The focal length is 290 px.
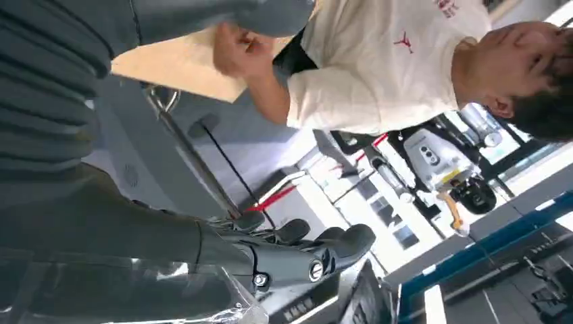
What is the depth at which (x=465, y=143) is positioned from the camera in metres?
1.723
